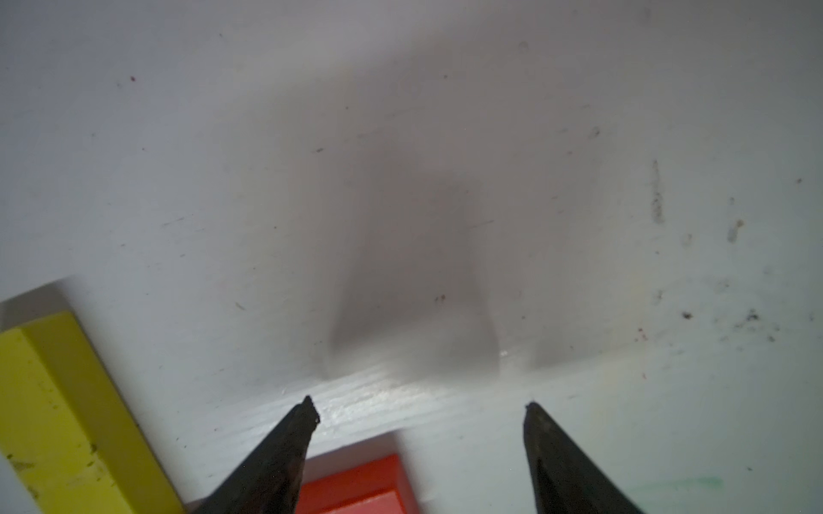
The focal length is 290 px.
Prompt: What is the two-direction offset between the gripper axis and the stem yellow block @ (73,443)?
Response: 10.9 centimetres to the left and 0.4 centimetres down

